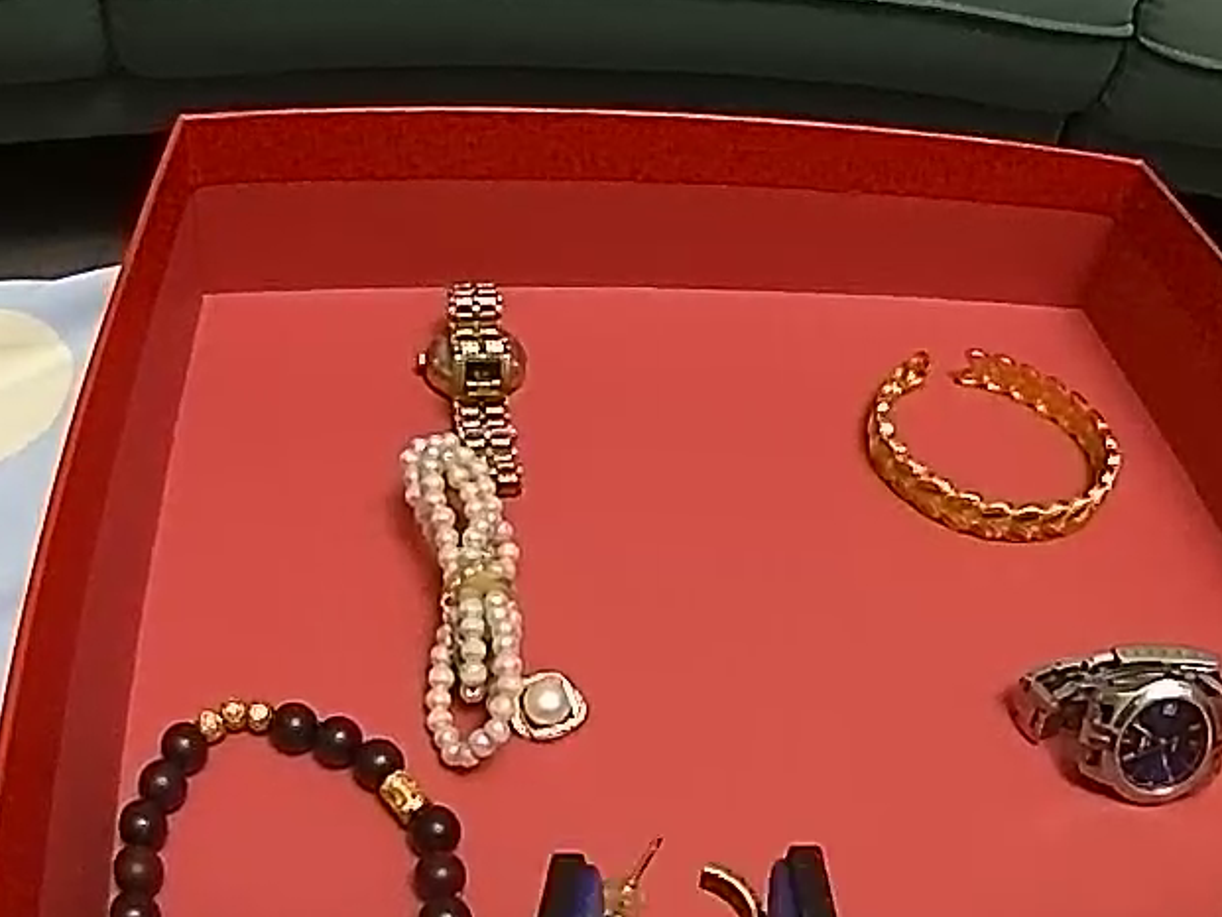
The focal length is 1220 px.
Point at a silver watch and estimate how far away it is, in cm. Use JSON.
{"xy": [1134, 721], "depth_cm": 20.6}
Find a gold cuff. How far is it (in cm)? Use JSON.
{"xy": [996, 455], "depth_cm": 27.3}
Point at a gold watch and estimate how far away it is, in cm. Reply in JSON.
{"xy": [479, 366], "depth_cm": 25.0}
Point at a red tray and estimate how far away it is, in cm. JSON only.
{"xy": [61, 534], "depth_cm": 16.0}
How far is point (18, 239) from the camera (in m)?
0.91
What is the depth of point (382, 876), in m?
0.18
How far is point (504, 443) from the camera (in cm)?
24.4
